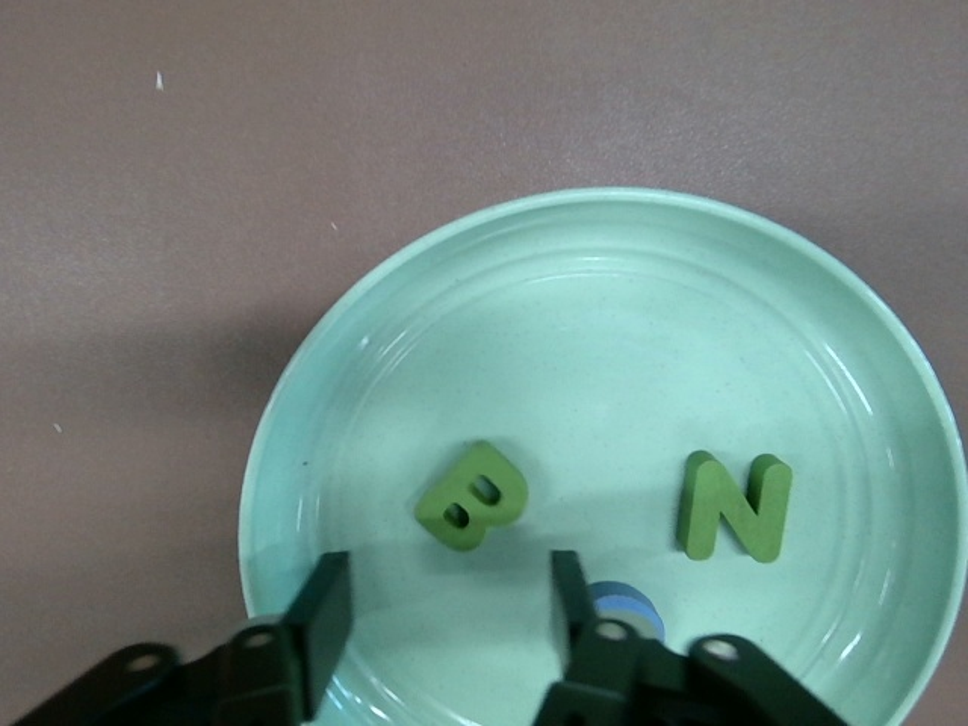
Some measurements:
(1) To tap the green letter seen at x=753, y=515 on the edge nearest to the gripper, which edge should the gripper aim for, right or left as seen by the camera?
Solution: left
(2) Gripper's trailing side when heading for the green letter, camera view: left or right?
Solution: left
